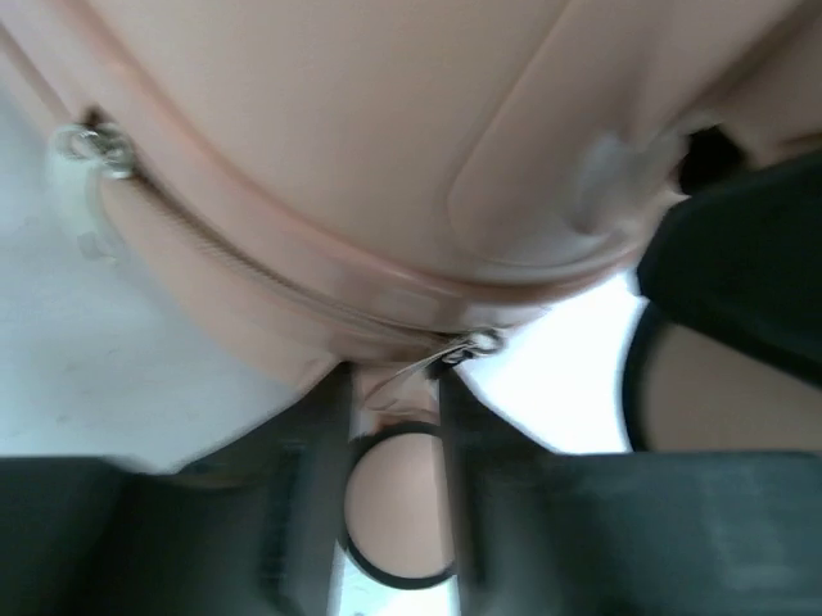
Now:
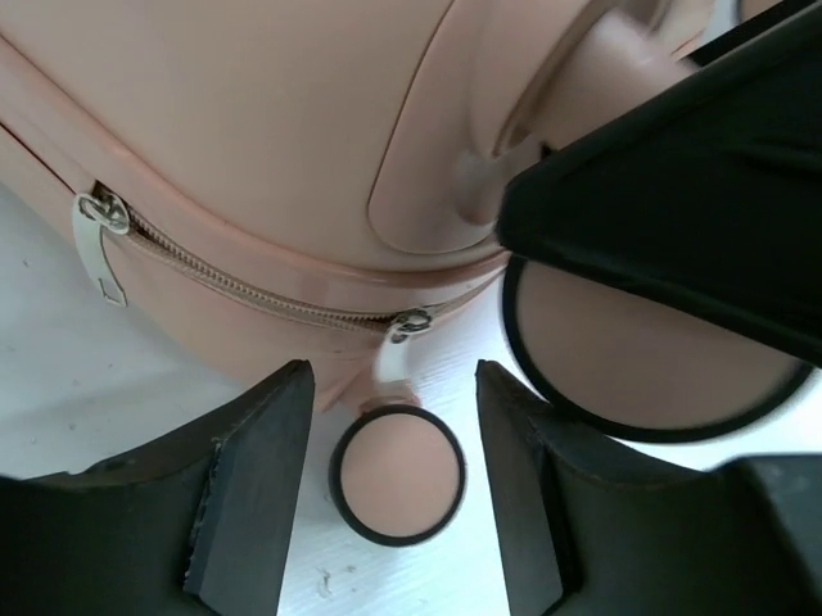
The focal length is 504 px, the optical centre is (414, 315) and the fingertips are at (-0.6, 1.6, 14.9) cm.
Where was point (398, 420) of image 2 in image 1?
[422, 441]
